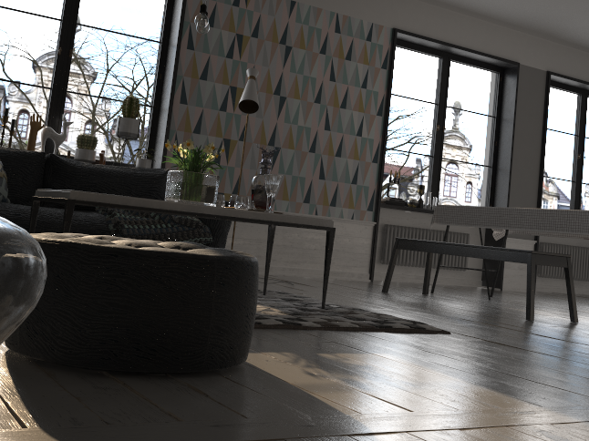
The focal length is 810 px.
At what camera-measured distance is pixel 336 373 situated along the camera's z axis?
8.47 feet

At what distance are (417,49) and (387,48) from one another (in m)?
0.58

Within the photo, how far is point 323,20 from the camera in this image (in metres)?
7.81

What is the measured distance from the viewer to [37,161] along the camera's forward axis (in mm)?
5519

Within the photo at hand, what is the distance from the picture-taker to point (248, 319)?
2.45 metres

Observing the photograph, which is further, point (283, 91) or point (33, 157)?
point (283, 91)

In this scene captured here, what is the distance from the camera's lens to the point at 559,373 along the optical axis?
3037 millimetres

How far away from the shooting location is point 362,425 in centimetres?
190

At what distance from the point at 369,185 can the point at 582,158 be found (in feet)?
11.2

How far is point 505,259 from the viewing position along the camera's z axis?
5555 millimetres

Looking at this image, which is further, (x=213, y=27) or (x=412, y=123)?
(x=412, y=123)

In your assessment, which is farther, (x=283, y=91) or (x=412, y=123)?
(x=412, y=123)

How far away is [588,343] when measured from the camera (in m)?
4.18

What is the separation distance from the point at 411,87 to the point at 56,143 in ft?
137

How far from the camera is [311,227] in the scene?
14.4ft

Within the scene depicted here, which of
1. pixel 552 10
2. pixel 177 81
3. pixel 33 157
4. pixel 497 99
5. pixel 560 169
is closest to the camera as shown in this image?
pixel 33 157

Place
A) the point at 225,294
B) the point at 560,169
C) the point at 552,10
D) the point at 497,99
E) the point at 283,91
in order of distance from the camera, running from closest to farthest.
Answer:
the point at 225,294 → the point at 283,91 → the point at 552,10 → the point at 497,99 → the point at 560,169

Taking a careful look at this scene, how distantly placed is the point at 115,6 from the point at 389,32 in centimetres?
3230

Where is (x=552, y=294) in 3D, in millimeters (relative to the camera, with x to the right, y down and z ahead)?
(2939, 849, 9167)

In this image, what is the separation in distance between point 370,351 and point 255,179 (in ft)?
6.34

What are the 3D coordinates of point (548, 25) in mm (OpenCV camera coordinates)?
(2839, -2178, 8707)

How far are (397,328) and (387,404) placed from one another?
173cm

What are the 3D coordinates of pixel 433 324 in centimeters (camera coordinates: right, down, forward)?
(76, 57, 443)
